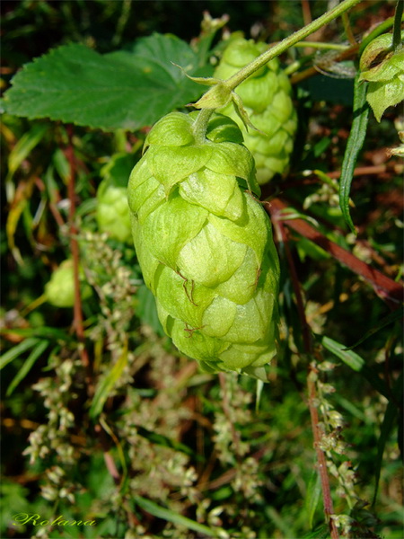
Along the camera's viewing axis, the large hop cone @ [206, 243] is 12.5 cm out.
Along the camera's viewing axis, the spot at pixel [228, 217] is 12.4 cm out.
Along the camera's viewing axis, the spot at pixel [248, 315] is 12.9 cm out.
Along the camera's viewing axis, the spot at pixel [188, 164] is 12.5 cm out.
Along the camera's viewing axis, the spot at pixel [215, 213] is 12.4 cm out.
